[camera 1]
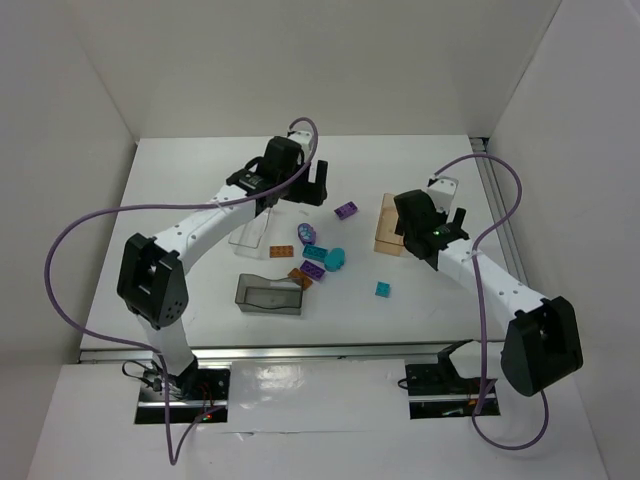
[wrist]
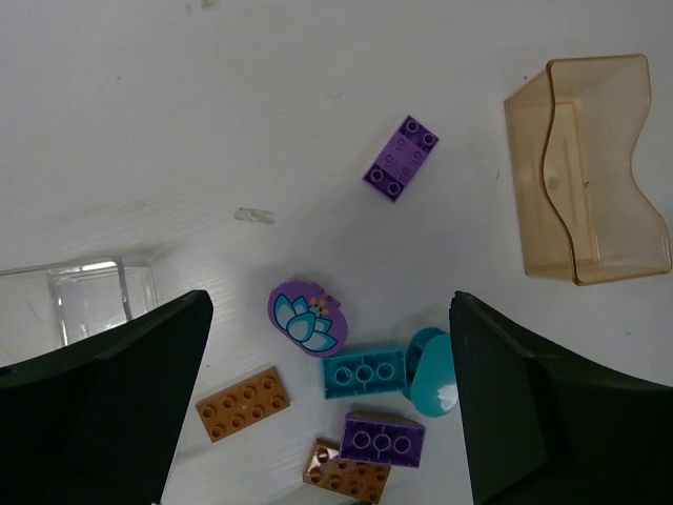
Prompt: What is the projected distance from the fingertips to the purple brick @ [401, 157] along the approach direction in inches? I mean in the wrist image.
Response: 7.0 in

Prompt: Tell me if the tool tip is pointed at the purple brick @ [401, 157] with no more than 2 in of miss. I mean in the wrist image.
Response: no

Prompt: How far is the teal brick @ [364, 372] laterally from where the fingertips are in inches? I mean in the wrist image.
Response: 1.0 in to the right

